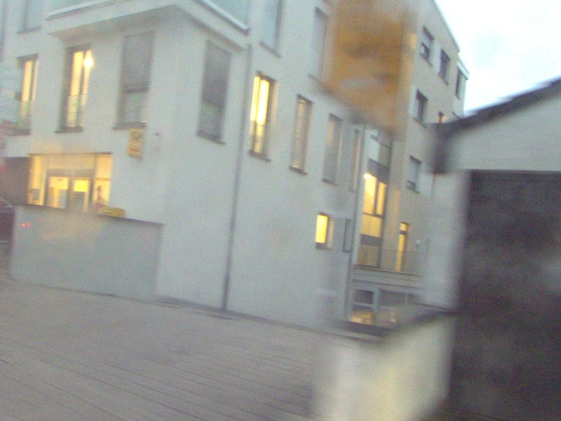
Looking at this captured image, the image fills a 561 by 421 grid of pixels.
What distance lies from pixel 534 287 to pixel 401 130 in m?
1.88

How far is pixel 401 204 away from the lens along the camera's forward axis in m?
27.2

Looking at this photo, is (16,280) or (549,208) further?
(16,280)

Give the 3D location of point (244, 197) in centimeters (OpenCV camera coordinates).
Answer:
(-109, -36, 1675)

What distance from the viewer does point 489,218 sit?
5.67 m

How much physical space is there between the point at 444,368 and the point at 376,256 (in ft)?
72.3

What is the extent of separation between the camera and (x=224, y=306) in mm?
16045

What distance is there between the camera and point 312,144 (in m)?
20.3

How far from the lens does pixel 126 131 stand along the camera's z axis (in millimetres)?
14727

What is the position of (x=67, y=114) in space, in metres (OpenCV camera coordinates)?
(-6.34, -2.76, 16.27)

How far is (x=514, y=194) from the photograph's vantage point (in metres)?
5.58

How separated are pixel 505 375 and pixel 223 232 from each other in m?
11.1

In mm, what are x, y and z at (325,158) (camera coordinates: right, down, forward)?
(1588, -1818, 21177)

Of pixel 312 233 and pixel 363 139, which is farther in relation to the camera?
pixel 312 233

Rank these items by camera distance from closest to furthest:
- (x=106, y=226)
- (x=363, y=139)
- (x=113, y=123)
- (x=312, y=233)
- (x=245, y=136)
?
(x=363, y=139) → (x=106, y=226) → (x=113, y=123) → (x=245, y=136) → (x=312, y=233)

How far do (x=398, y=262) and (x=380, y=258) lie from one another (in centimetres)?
92

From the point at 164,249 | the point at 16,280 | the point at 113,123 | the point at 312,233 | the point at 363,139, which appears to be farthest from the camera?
the point at 312,233

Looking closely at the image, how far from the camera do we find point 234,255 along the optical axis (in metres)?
16.5

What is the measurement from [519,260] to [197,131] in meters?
10.5

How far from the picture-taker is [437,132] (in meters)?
5.74

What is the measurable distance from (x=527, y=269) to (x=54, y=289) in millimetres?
8842

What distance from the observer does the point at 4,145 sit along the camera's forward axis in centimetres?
995

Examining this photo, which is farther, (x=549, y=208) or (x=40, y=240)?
(x=40, y=240)
